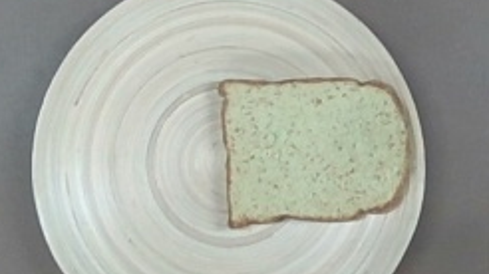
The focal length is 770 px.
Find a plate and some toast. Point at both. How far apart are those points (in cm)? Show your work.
Plate: pixel (140, 227), depth ≈ 60.9 cm
Toast: pixel (313, 147), depth ≈ 59.0 cm
Gap across the image ≈ 14.9 cm
Depth gap = 60.9 - 59.0 = 1.9 cm
Distance = √(gap across the image² + depth gap²) = √(14.9² + 1.9²) = 15.0 cm
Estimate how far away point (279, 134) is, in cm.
59.4
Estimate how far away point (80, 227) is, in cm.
59.6
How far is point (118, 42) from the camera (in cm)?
59.3
